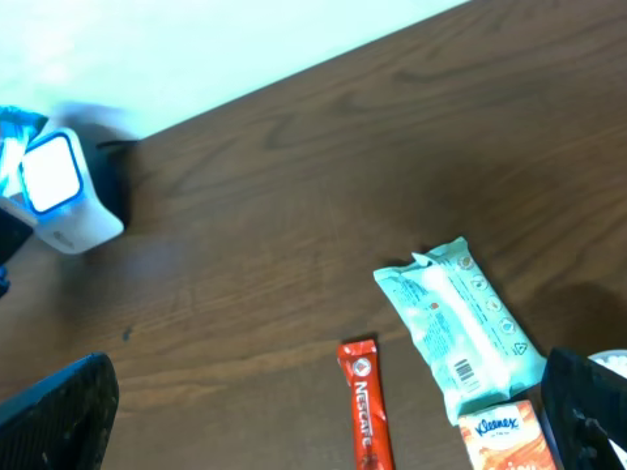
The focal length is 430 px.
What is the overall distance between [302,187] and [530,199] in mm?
226

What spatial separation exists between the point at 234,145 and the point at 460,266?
312mm

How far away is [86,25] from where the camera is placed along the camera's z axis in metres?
0.438

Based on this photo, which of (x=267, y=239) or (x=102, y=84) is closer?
(x=267, y=239)

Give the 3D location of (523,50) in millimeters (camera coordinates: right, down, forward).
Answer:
(223, -197, 443)

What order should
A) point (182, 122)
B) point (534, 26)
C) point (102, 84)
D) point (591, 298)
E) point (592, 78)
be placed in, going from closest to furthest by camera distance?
point (591, 298)
point (592, 78)
point (534, 26)
point (102, 84)
point (182, 122)

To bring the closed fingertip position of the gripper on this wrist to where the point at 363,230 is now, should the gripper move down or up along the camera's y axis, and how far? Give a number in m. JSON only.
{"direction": "up", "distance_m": 0.039}

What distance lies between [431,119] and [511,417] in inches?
11.55

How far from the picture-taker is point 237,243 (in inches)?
18.12

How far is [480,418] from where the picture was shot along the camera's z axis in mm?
296

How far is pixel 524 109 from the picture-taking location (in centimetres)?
41.5

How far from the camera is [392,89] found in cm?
47.7

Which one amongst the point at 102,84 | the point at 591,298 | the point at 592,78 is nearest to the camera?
the point at 591,298

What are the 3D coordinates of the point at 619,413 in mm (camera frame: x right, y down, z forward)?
(52, 30, 71)

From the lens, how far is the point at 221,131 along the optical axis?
53.9 centimetres

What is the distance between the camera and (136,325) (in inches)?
18.05

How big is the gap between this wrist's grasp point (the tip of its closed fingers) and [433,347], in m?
0.264

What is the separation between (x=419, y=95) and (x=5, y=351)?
56.3 centimetres

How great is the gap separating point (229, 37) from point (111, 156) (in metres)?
0.241

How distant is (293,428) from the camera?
0.362 meters

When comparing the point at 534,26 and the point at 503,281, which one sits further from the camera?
the point at 534,26

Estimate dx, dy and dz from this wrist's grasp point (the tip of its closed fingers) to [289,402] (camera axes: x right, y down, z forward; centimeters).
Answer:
(-2.3, 11.3, 27.7)

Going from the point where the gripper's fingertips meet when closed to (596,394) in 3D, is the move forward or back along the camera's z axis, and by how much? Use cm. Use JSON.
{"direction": "back", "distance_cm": 1.9}

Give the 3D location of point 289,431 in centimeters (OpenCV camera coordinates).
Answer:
(-2.1, 16.8, 36.2)

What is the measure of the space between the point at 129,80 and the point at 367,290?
1.226ft

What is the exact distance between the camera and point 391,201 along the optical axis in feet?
1.378

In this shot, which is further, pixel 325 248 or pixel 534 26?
pixel 534 26
